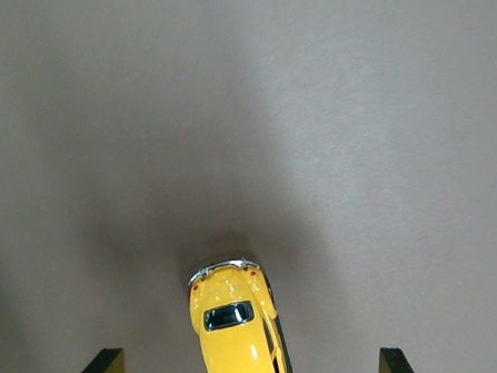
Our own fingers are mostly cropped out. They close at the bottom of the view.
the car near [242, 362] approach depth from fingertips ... 0.061m
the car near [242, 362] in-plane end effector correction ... 0.010m to the left and 0.032m down
